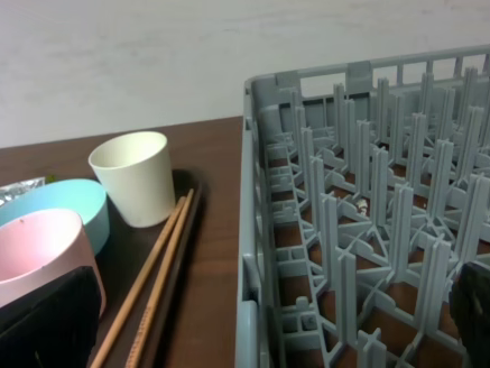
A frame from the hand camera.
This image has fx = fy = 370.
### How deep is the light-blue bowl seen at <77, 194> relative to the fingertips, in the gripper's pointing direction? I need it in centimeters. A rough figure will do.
Something like 27 cm.

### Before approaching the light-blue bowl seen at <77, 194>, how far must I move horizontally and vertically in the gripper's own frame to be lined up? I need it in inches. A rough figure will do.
You'd move 8 in left and 5 in down.

